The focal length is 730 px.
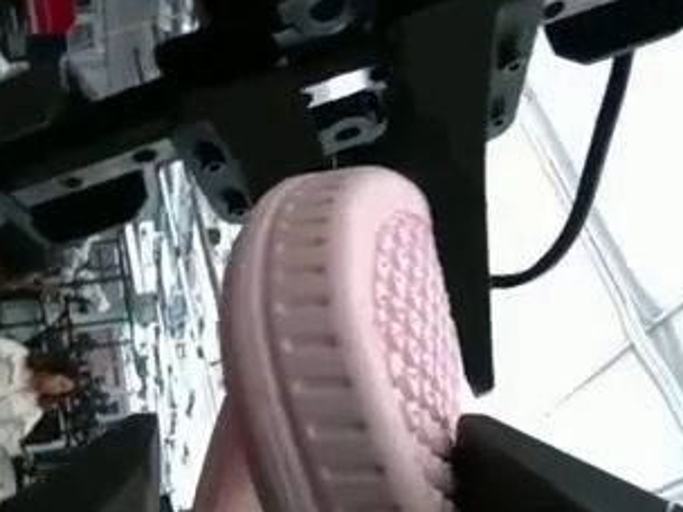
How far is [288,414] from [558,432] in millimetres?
3436

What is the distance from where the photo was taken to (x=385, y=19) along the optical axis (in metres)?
0.170

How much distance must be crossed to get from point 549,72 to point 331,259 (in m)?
3.316

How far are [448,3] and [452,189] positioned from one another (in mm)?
37

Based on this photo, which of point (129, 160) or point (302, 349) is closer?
point (302, 349)

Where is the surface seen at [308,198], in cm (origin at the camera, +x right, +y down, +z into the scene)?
(-0.5, -0.8, 10.1)

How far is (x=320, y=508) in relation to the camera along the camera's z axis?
3.32 inches

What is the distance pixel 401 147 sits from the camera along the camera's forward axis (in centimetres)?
15.9

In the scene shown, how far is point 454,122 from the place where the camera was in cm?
15.3

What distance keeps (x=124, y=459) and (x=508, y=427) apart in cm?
5.1

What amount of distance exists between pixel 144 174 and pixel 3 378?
3469 mm

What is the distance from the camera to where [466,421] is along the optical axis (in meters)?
0.104

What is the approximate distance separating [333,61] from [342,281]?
0.089m

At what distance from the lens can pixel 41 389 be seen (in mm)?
3365

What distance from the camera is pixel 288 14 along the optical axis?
0.158m

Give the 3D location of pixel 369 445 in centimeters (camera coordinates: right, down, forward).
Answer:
(0.3, 2.2, 8.5)

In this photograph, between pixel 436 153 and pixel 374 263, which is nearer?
pixel 374 263

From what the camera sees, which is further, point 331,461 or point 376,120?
point 376,120

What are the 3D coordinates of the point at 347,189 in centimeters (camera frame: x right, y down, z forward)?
(0.0, -0.9, 10.3)

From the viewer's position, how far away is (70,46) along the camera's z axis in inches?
192.44

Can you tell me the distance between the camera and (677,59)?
99.19 inches
